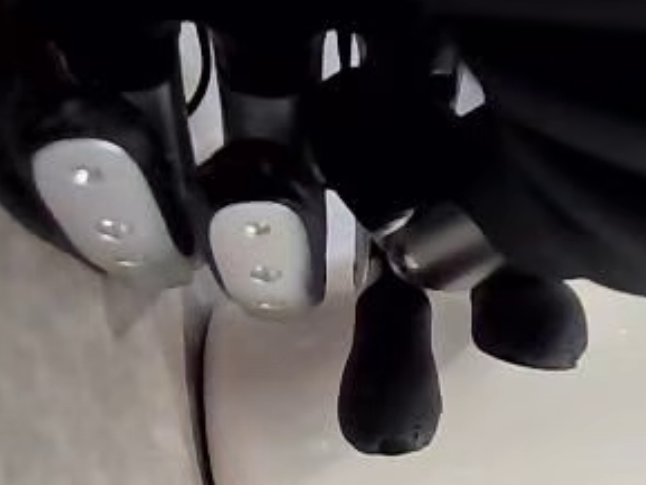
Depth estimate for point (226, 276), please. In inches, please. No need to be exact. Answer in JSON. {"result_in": 4}
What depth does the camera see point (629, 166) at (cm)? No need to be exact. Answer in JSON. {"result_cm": 7}
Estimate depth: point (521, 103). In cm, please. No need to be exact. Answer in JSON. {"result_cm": 7}
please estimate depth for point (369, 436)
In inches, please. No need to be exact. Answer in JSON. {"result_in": 4}
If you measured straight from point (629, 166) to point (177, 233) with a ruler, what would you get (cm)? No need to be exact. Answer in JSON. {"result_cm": 7}
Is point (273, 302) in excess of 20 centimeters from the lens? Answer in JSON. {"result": false}
